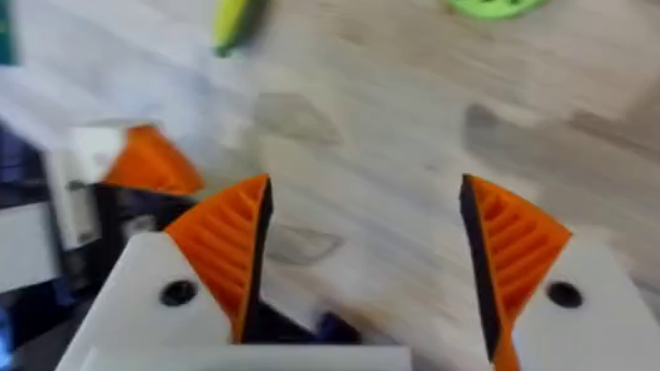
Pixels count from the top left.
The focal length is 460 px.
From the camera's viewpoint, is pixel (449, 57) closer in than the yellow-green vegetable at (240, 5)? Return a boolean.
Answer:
True
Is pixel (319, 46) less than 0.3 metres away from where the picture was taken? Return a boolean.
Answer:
False
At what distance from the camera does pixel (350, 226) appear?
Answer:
0.455 metres
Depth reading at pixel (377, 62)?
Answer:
0.390 metres
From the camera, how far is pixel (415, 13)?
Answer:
0.360 metres
